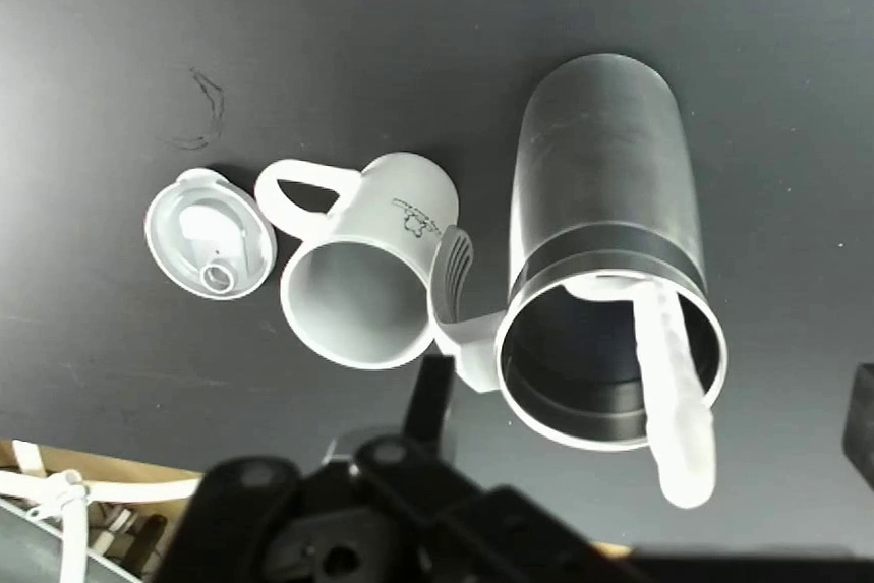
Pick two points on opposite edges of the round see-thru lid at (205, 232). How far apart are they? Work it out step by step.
Real span ≈ 8.8 cm
Endpoints: (162, 190), (259, 286)
Apparent span = √((259 - 162)² + (286 - 190)²) = 136 px
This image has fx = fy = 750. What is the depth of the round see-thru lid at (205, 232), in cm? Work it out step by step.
Distance = focal length · real span / apparent span = 750 · 8.8 / 136 = 48.5 cm
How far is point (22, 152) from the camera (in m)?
0.499
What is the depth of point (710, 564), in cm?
9.6
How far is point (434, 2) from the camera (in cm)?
42.6
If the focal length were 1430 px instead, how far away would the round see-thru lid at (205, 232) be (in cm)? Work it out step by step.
Distance = focal length · real span / apparent span = 1430 · 8.8 / 136 = 92.5 cm
